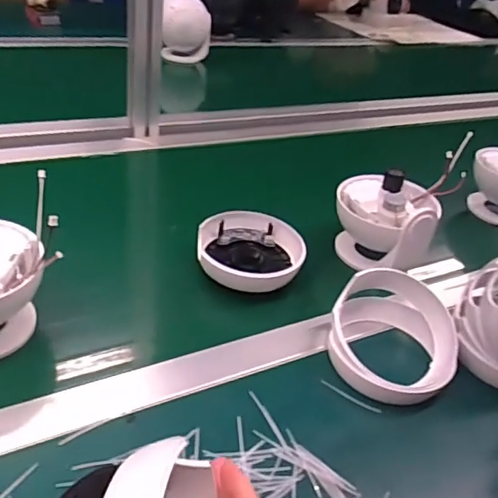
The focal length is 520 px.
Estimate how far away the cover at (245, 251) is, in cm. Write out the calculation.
Opposite edges: (196, 251), (307, 251)
True span ~ 12.2 cm
Span in pixels = 307 - 196 = 111 px
Depth = focal length * true span / span in pixels = 520 * 12.2 / 111 = 57.2 cm
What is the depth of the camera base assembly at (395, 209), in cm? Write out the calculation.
Opposite edges: (339, 258), (474, 133)
True span ~ 21.6 cm
Span in pixels = sqrt((474 - 339)**2 + (258 - 133)**2) = 184 px
Depth = focal length * true span / span in pixels = 520 * 21.6 / 184 = 61.0 cm
